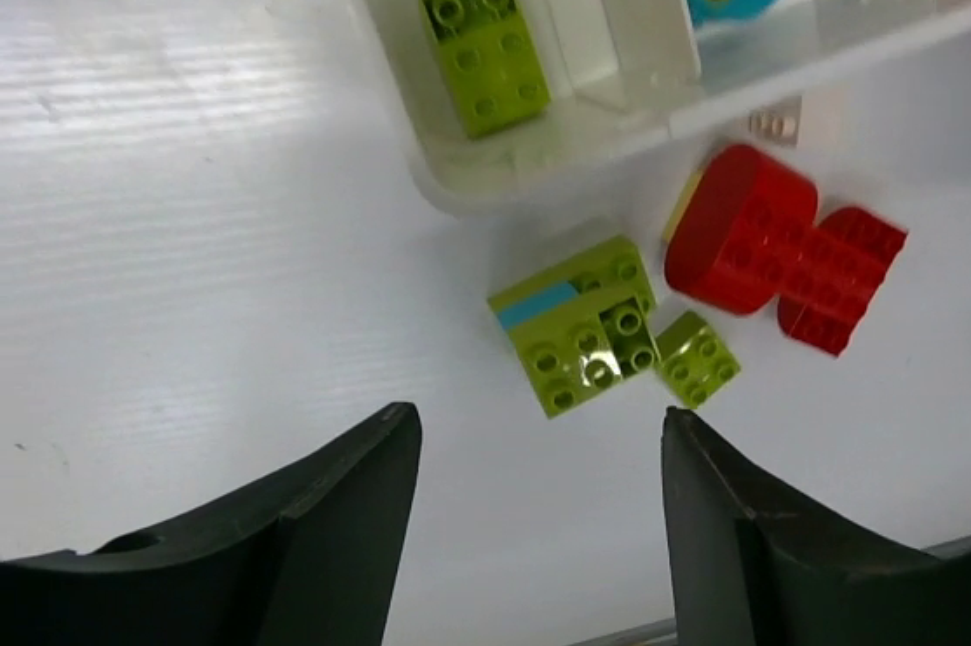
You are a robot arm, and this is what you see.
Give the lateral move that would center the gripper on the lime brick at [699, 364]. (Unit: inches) Right 2.7 in
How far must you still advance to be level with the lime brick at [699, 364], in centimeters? 10.5 cm
